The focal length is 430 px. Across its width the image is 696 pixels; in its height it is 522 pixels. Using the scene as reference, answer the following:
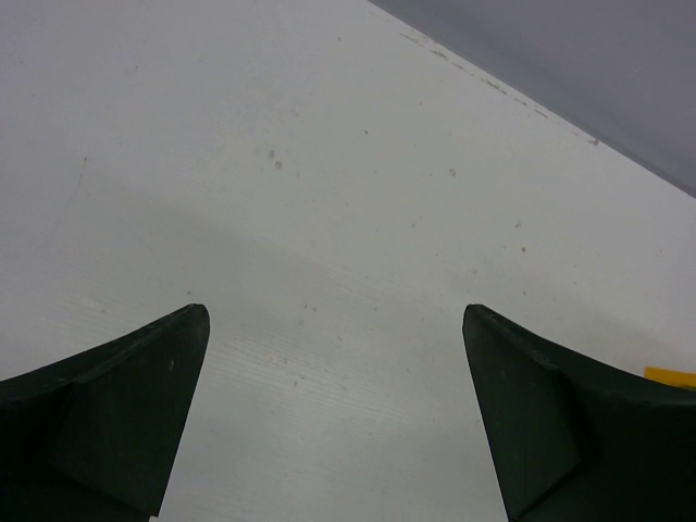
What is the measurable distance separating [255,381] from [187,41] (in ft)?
0.984

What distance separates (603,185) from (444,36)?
26.9cm

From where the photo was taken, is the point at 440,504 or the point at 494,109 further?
the point at 494,109

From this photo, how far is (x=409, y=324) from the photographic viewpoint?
36.6cm

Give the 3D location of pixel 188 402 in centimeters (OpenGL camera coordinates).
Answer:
(-5.3, -4.4, -13.4)

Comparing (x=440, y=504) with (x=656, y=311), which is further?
(x=656, y=311)

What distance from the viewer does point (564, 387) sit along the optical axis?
0.077m

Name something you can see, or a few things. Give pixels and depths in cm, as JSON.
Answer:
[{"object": "table", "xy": [326, 163], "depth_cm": 38.5}]

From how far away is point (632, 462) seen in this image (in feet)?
0.193

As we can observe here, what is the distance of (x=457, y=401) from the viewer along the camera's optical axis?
36.1 centimetres

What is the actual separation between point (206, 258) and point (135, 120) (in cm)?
12.7

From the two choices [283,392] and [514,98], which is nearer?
[283,392]

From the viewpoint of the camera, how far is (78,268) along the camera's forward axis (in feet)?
0.942

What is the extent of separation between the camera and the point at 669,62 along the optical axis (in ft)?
1.583

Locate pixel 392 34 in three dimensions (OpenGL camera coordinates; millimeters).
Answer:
(41, 257, -470)

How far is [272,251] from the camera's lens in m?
0.340

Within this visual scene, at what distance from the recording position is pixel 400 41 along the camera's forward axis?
1.544 ft

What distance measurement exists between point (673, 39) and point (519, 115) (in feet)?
0.564
